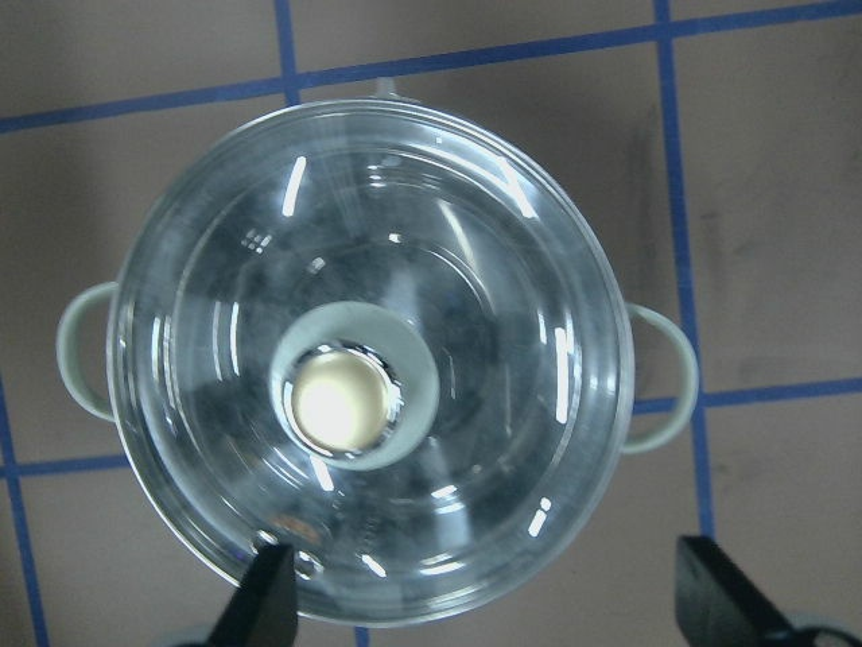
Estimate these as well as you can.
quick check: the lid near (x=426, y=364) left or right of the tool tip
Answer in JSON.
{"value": "left"}
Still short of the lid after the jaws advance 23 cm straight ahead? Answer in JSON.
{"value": false}
